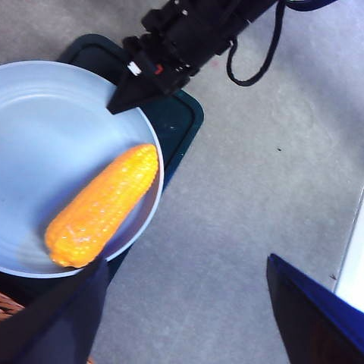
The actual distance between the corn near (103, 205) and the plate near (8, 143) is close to 11.4 centimetres.
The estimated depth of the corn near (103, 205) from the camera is 30.0 centimetres.
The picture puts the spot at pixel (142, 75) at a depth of 32.2 centimetres.
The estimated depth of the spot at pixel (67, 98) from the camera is 35.2 centimetres.
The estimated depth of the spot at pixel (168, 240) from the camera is 35.4 centimetres.
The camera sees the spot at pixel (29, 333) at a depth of 7.6 centimetres.
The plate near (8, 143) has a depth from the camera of 32.8 centimetres.
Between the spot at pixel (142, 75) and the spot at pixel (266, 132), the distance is 18.3 centimetres.
